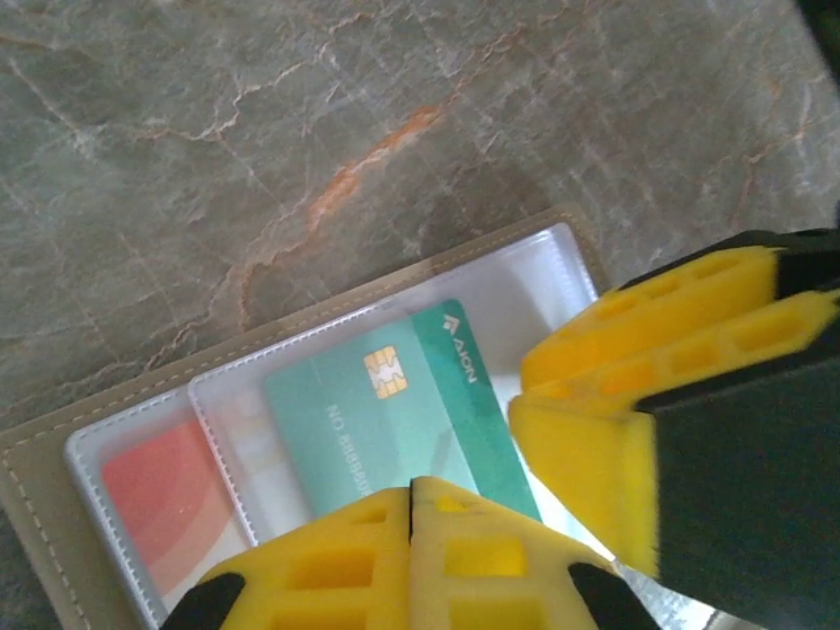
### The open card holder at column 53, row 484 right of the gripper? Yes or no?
no

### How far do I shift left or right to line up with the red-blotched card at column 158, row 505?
left by 0.051 m

